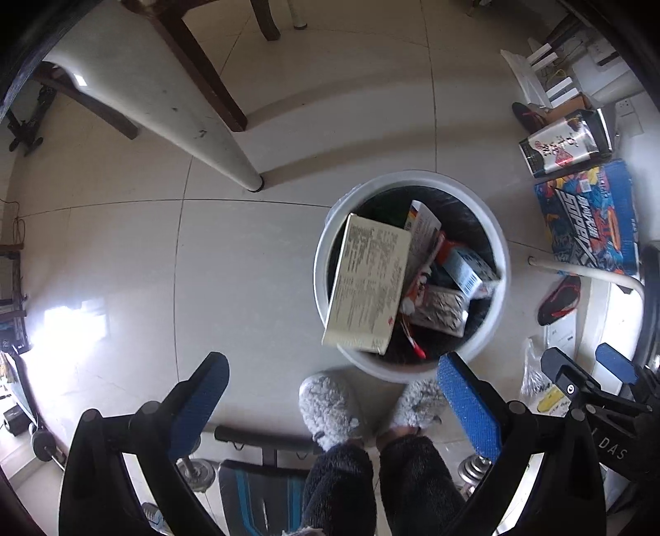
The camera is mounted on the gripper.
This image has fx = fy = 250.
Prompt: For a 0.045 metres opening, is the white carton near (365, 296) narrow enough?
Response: No.

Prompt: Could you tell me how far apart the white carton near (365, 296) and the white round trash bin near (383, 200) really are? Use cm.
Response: 12.6 centimetres.

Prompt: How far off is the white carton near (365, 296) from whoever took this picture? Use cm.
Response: 26.5 centimetres.

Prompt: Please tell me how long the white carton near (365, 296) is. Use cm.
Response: 13.7 centimetres.

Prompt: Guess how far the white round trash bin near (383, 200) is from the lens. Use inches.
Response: 11.8 inches.

